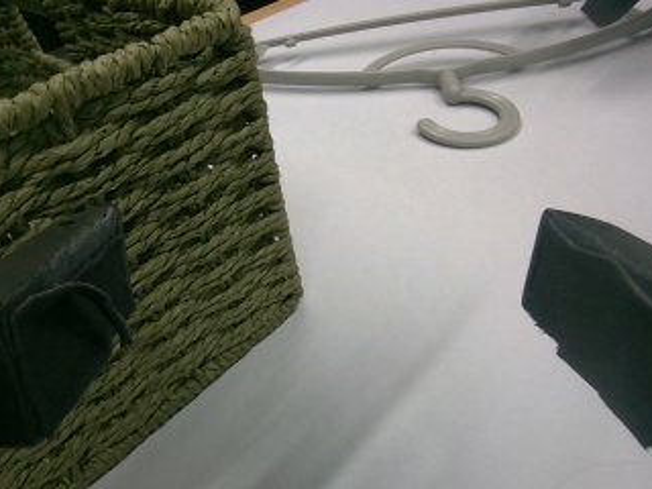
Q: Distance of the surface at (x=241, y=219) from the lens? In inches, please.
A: 5.8
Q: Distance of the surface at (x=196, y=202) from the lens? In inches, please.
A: 5.0
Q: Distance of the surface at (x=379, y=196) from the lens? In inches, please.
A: 9.6
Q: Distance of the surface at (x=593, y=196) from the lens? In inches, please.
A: 9.0
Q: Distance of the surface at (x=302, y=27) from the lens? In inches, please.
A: 18.8
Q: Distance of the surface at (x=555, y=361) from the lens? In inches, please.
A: 6.5
